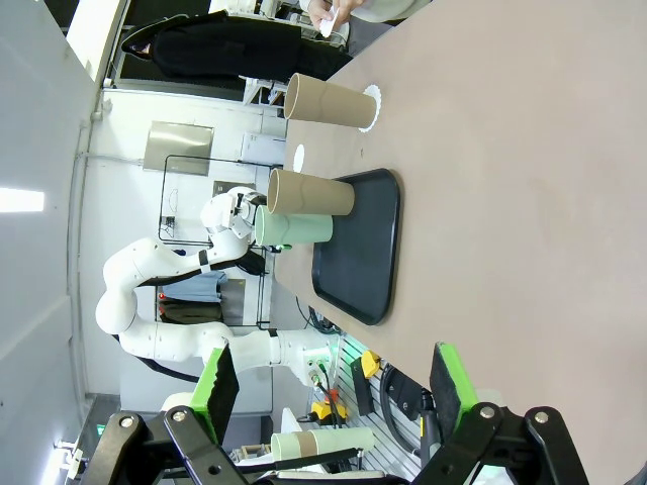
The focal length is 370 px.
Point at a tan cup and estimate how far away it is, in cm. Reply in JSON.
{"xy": [313, 100], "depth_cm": 59.4}
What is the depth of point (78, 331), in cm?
360.2
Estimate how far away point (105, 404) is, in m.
3.875
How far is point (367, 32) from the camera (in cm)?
259.4
